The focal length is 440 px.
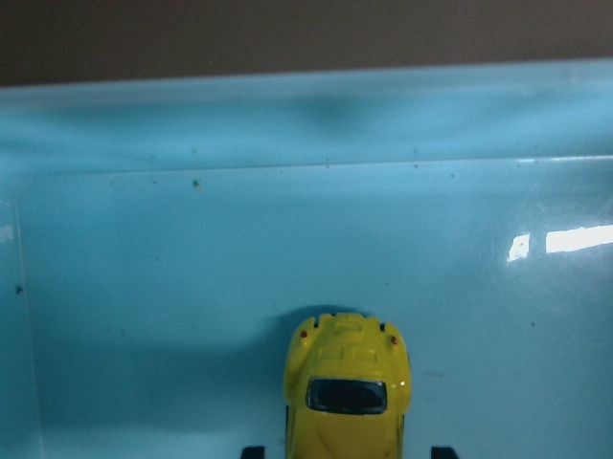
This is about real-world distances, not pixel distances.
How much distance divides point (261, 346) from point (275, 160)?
0.255ft

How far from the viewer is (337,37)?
0.174m

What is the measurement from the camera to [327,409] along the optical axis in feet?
0.463

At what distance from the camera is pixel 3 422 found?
0.593 ft

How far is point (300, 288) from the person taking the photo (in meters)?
0.183

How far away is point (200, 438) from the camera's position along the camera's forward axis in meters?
0.190

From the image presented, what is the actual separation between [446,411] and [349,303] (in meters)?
0.062

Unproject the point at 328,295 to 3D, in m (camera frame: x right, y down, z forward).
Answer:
(0.008, 0.028, 0.183)

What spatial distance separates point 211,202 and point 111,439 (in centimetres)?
11.3

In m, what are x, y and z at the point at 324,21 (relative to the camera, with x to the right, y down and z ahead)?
(0.006, -0.081, 0.173)

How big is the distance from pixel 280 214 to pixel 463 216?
7.4cm

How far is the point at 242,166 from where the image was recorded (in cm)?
18.0

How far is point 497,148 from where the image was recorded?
0.173m

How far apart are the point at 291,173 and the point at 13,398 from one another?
0.489ft

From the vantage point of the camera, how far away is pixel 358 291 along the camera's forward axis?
0.598 feet

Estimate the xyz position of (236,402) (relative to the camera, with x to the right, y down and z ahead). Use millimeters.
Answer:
(-30, 74, 188)

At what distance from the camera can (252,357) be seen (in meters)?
0.186

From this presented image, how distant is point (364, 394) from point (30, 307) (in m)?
0.145
